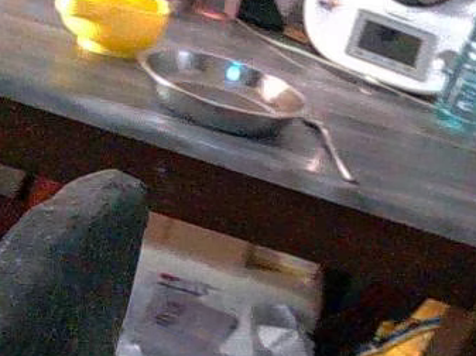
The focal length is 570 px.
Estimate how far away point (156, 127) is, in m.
0.468
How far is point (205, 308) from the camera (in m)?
1.007
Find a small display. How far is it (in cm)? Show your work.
Pixel: (380, 40)
Edges: (362, 33), (418, 53)
Size in the image = √((418 − 362)² + (53 − 33)²) = 59 px
Actual size ≈ 9.0 cm
Depth = focal length × actual size / size in the image = 570 × 9.0 / 59 = 86.9 cm
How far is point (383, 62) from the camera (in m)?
0.851
